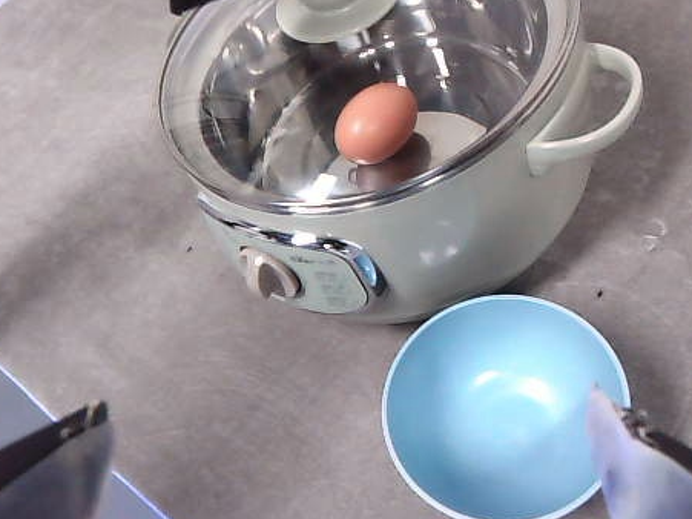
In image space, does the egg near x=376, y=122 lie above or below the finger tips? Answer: above
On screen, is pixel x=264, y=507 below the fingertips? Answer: yes
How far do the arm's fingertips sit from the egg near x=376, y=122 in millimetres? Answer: 313
